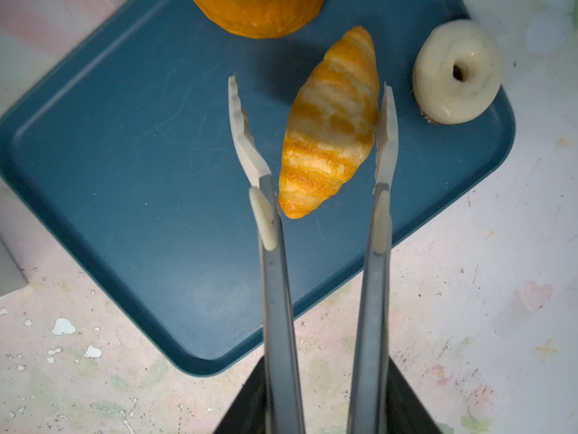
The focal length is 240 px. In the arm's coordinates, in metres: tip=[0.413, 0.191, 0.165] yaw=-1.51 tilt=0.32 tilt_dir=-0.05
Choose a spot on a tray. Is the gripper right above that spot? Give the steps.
Tray: pixel (119, 150)
Spot straight below the gripper: (313, 260)
Gap right in the image ≈ -0.166 m
Gap up in the image ≈ 0.095 m
Image right, in the arm's axes = (cos(yaw), sin(yaw)) = (cos(-1.51), sin(-1.51)) = (0.061, -0.998)
Image up, in the arm's axes = (-sin(yaw), cos(yaw)) = (0.998, 0.061)
Move = gap right × image right + gap up × image up = -0.166 × (0.061, -0.998) + 0.095 × (0.998, 0.061) = (0.085, 0.171) m
Goal = tip + move = (0.413, 0.191) + (0.085, 0.171) = (0.498, 0.362) m
Distance to move = √(0.085² + 0.171²) = 0.191 m
Lined up (within 0.02 m)? 0.191 ≥ 0.02, so no
